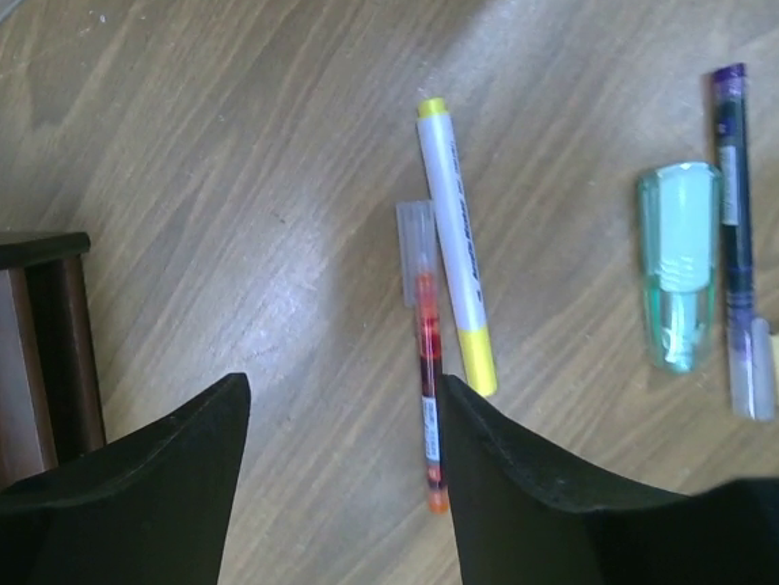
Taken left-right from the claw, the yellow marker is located 3.4 centimeters to the right.
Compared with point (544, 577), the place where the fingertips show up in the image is higher.
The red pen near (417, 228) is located 9.1 centimeters from the end effector's fingertips.
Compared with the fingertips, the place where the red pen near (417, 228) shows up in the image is higher.
